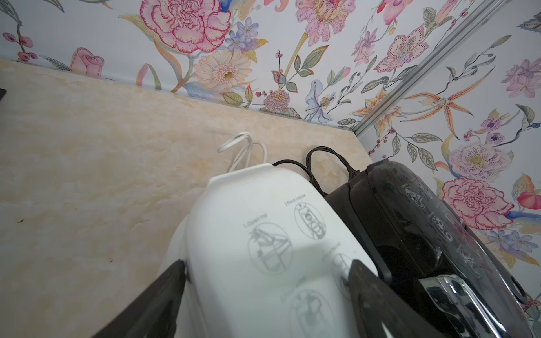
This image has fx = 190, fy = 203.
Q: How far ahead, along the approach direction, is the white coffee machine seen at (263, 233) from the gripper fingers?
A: Around 0.3 in.
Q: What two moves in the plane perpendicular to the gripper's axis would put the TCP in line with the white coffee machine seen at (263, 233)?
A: Left: 0.1 in, then up: 0.7 in.
